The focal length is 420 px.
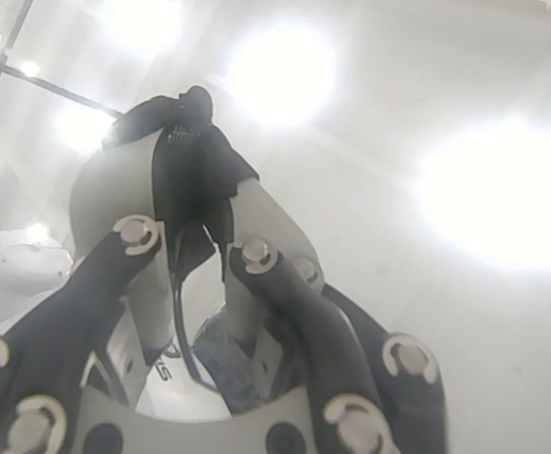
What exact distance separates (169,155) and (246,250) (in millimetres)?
34

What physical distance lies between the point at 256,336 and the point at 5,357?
48 mm

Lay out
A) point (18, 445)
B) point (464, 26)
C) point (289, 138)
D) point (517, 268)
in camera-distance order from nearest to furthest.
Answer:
point (18, 445), point (464, 26), point (517, 268), point (289, 138)

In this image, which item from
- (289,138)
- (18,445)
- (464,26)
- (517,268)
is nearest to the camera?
(18,445)

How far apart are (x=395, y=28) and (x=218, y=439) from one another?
172.93 inches

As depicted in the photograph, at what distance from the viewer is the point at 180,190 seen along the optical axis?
114 mm

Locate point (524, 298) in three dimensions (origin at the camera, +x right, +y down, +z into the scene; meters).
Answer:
(1.969, 0.491, 4.049)

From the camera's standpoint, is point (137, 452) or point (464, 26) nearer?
point (137, 452)

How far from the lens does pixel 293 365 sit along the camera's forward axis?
82mm

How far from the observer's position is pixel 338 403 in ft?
0.228

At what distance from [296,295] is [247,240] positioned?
0.65 inches

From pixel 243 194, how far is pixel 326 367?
4.8cm

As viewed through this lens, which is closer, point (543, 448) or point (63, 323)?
point (63, 323)

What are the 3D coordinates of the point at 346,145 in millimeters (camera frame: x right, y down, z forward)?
(673, -862, 4314)

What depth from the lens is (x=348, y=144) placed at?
4.305 m

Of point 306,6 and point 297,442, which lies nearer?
point 297,442

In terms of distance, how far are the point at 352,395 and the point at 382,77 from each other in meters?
4.337

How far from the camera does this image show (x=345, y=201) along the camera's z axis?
174.63 inches

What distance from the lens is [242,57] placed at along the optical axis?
4.528m

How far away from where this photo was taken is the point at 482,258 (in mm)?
4105

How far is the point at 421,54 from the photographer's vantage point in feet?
12.599

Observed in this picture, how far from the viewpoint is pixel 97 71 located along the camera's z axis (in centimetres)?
485.8

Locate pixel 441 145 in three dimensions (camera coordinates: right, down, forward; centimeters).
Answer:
(142.4, -78.1, 397.7)
